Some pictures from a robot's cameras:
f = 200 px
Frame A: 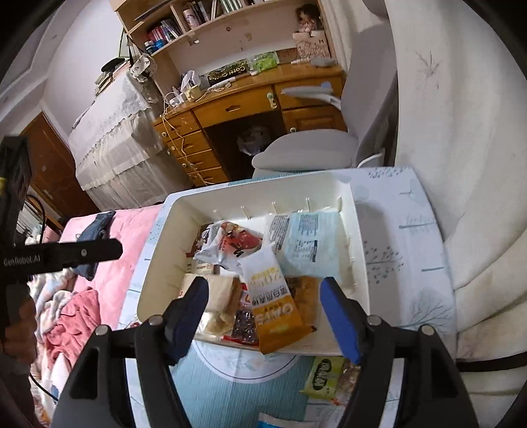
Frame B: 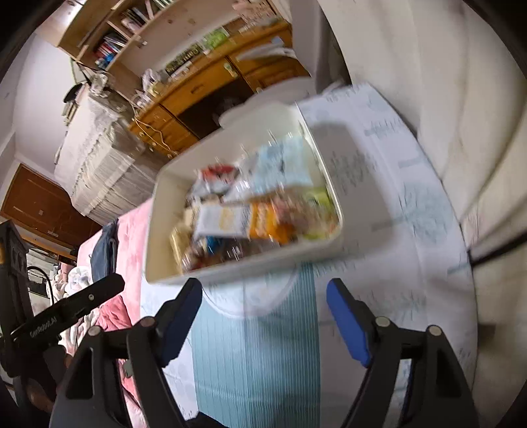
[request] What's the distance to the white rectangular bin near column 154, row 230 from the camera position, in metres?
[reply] 0.341 metres
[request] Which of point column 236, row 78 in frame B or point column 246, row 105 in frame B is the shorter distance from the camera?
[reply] point column 246, row 105 in frame B
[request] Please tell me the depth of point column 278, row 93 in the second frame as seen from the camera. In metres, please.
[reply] 0.750 metres
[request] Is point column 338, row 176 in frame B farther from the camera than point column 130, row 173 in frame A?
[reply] no
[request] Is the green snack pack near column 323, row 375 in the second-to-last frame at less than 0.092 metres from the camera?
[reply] no
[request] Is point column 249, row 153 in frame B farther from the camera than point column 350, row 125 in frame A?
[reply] no
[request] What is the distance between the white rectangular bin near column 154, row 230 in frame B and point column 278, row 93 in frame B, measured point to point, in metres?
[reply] 0.768 metres
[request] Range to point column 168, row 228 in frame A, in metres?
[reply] 0.342 metres
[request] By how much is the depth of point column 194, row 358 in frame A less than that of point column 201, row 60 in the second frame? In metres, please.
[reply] 0.554 metres
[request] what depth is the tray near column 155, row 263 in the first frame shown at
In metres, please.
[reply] 0.302 metres
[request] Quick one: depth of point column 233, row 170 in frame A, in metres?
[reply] 1.451 metres
